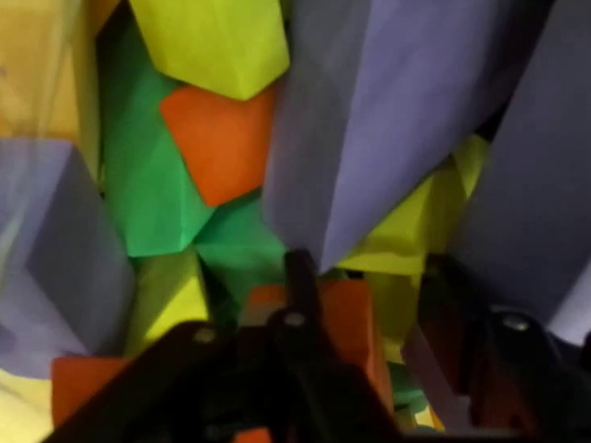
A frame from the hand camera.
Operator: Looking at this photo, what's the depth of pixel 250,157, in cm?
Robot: 16.5
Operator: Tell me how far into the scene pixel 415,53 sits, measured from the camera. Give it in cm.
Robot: 13.6
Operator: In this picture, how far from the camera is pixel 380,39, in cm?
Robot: 13.0
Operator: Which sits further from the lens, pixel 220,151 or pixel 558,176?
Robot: pixel 220,151
